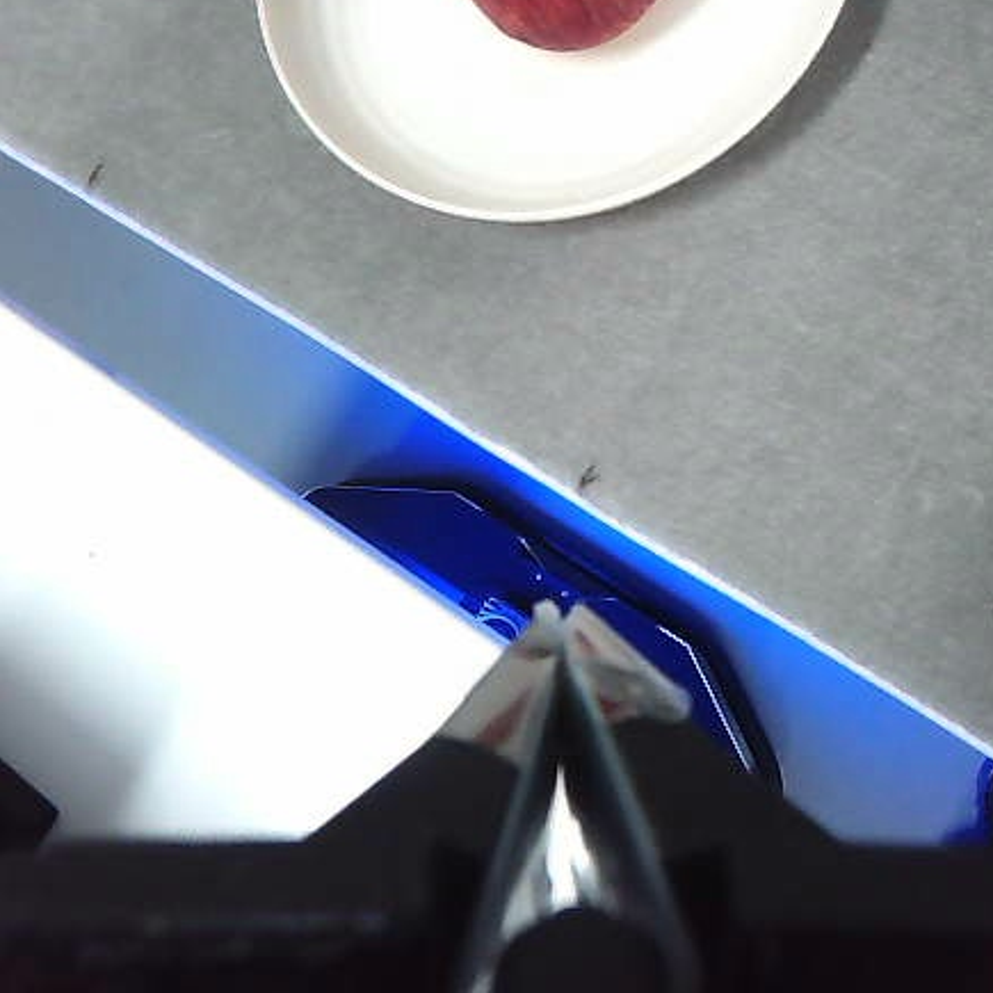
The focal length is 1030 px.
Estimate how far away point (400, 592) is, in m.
0.342
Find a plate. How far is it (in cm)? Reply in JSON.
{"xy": [471, 124], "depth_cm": 35.7}
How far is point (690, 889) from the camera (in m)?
0.069
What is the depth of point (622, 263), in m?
0.342
